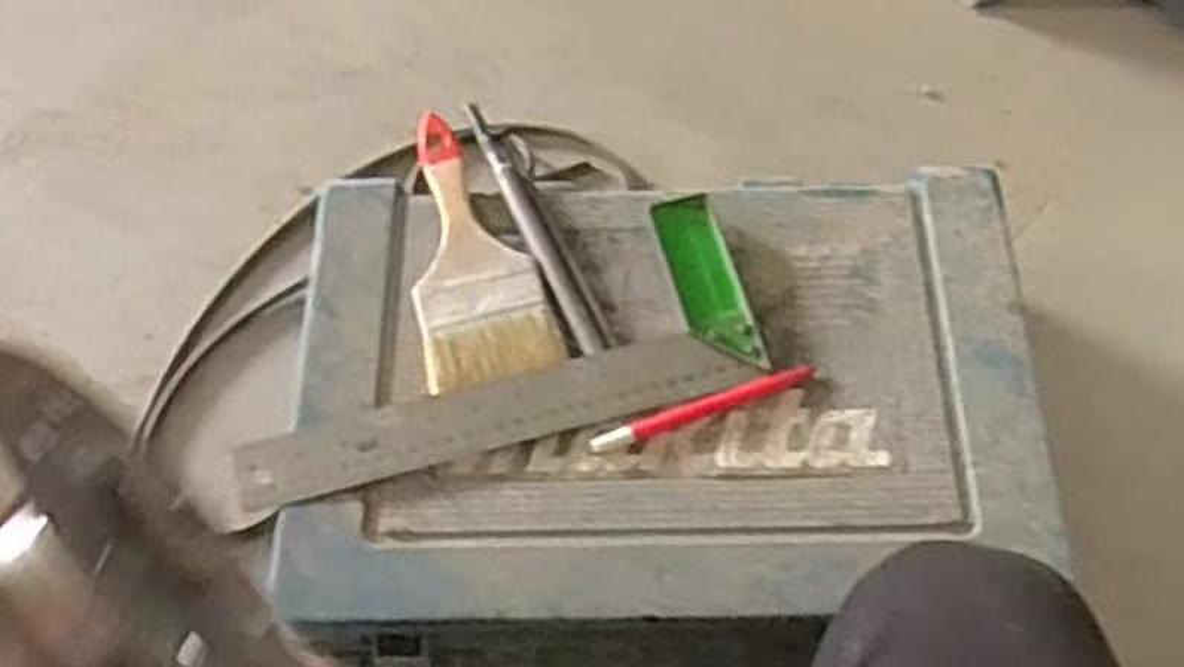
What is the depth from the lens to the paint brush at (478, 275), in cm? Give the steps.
Edge pixels: (428, 111), (497, 380)
Actual size parallel to the image plane: about 16.8 cm
Size in the image = sqrt((497 - 428)^2 + (380 - 111)^2) = 278 px
Focal length: about 1180 px
Distance from the camera = focal length * actual size / size in the image = 1180 * 16.8 / 278 = 71.3 cm
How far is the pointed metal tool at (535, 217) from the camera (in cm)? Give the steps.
Edge pixels: (472, 102), (598, 353)
Actual size parallel to the image plane: about 17.2 cm
Size in the image = sqrt((598 - 472)^2 + (353 - 102)^2) = 281 px
Distance from the camera = focal length * actual size / size in the image = 1180 * 17.2 / 281 = 72.2 cm
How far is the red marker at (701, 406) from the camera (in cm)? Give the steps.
Edge pixels: (590, 450), (813, 367)
Actual size parallel to the image plane: about 13.4 cm
Size in the image = sqrt((813 - 590)^2 + (450 - 367)^2) = 238 px
Distance from the camera = focal length * actual size / size in the image = 1180 * 13.4 / 238 = 66.4 cm
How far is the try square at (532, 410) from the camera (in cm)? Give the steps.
Edge pixels: (234, 483), (765, 344)
Actual size parallel to the image plane: about 31.5 cm
Size in the image = sqrt((765 - 234)^2 + (483 - 344)^2) = 549 px
Distance from the camera = focal length * actual size / size in the image = 1180 * 31.5 / 549 = 67.7 cm
